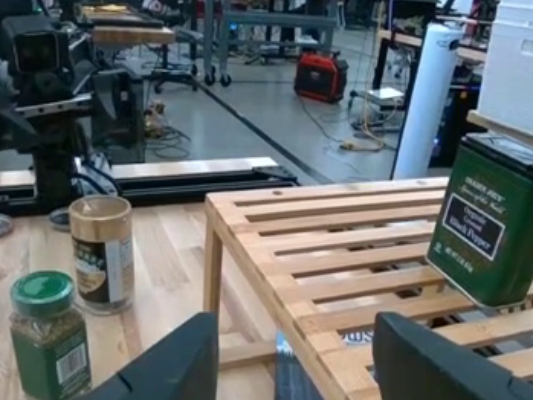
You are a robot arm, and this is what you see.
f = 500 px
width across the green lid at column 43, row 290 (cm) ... 4.3
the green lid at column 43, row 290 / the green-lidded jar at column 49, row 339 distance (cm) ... 3.6
